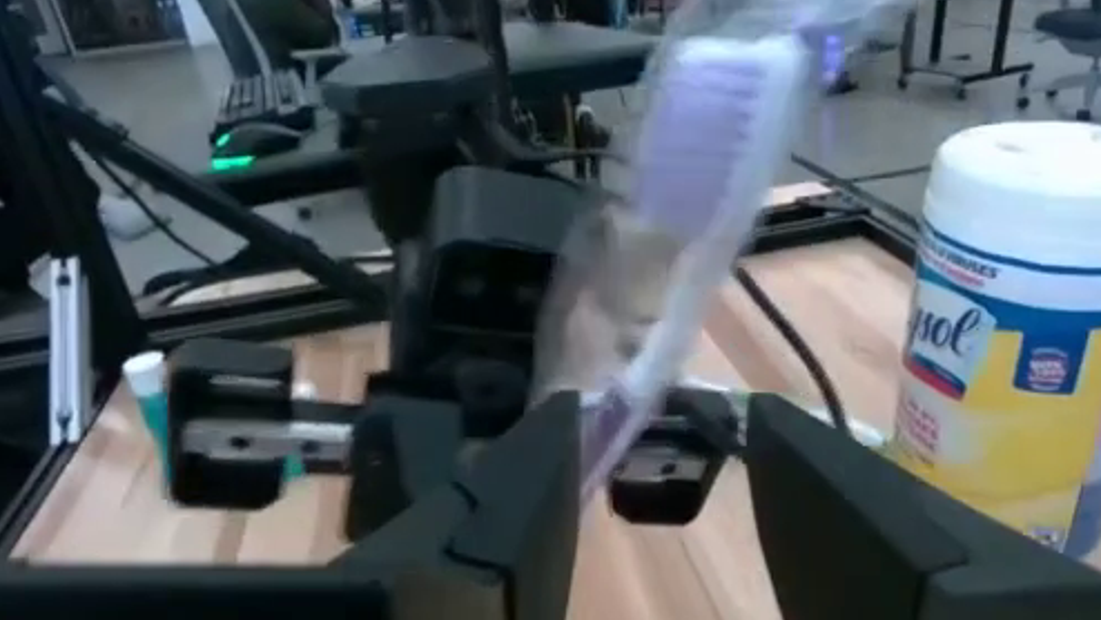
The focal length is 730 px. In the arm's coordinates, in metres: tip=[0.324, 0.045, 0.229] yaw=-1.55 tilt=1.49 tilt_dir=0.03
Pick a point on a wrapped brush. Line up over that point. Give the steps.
Wrapped brush: at (696, 161)
Going straight down, the gripper lands: below the picture
Gap right in the picture ≈ 0.007 m
Gap up in the picture ≈ 0.013 m
Picture right, in the arm's axes = (cos(yaw), sin(yaw)) = (cos(-1.55), sin(-1.55)) = (0.021, -1.000)
Picture up, in the arm's axes = (-sin(yaw), cos(yaw)) = (1.000, 0.021)
Move = gap right * picture right + gap up * picture up = 0.007 * (0.021, -1.000) + 0.013 * (1.000, 0.021) = (0.013, -0.007) m
New position = tip + move = (0.324, 0.045) + (0.013, -0.007) = (0.337, 0.038) m
Distance to move = sqrt(0.013^2 + (-0.007)^2) = 0.015 m
Lined up to begin with (within 0.02 m)? 0.015 < 0.02, so yes
